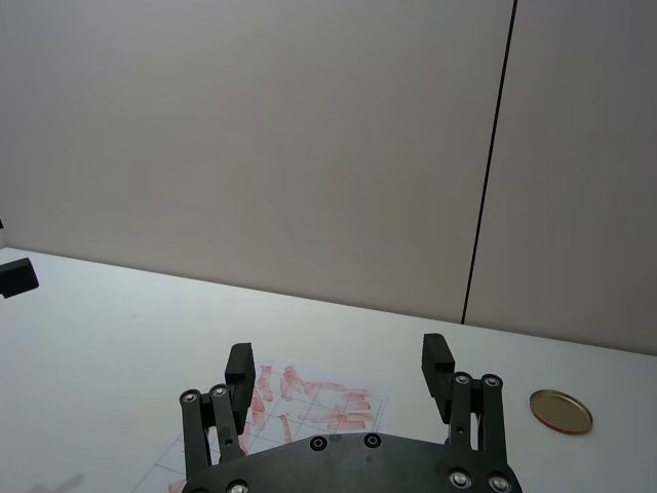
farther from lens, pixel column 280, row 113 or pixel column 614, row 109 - Pixel column 280, row 113.
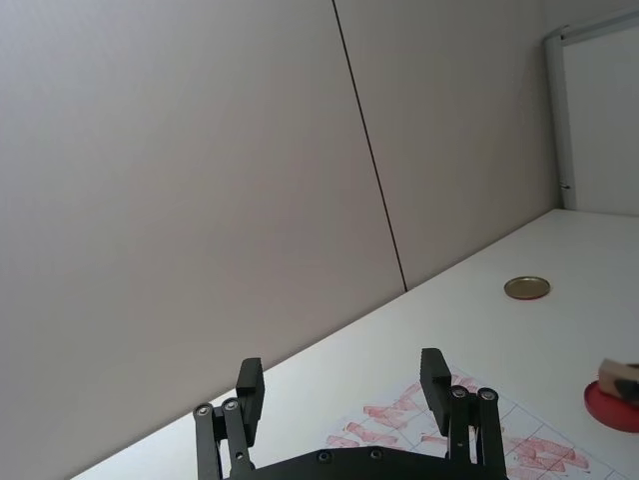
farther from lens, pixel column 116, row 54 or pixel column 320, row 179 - Pixel column 320, row 179.
